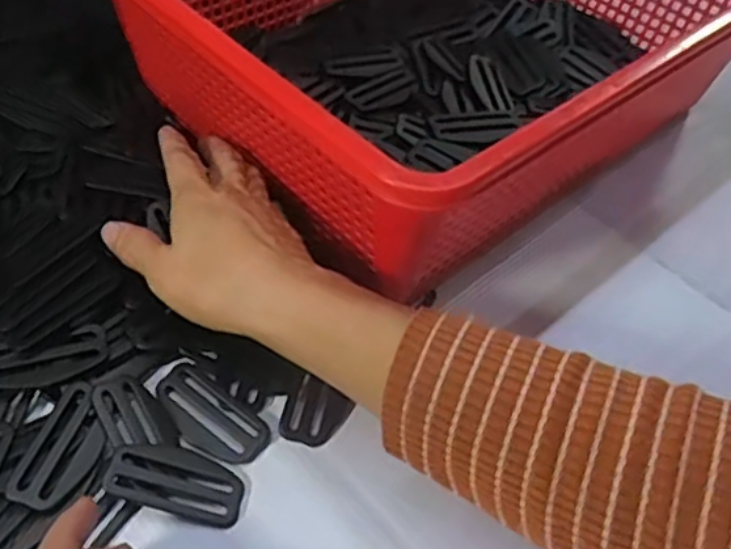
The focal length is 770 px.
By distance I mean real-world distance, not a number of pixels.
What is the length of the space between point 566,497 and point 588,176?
0.240 metres

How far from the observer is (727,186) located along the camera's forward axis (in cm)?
52.4

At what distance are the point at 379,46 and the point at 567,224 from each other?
18.5 centimetres

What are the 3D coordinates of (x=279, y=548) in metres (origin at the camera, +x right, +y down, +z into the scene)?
(-0.037, 0.116, 0.337)

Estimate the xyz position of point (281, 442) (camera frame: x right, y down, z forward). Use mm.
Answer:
(-40, 78, 367)

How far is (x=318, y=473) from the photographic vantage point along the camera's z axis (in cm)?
36.0

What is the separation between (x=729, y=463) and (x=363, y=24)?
39.1cm

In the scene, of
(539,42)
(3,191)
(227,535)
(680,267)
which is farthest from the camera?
(539,42)

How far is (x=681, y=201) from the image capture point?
20.06 inches

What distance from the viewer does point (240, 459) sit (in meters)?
0.359

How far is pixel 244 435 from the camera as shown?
0.365 meters

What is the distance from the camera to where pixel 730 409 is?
0.997ft

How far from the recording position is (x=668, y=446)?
310mm

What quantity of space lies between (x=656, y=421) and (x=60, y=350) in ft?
0.884

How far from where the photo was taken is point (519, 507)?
0.312m

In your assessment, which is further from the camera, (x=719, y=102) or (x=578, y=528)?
(x=719, y=102)

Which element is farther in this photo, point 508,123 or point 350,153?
point 508,123

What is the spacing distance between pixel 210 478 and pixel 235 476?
11mm

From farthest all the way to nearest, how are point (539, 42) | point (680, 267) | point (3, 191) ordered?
1. point (539, 42)
2. point (680, 267)
3. point (3, 191)

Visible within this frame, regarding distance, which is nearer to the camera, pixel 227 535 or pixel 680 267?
pixel 227 535

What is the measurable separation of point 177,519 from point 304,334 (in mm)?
99

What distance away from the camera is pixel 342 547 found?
340 mm

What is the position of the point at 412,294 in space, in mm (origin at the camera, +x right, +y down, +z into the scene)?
(24, 10, 399)
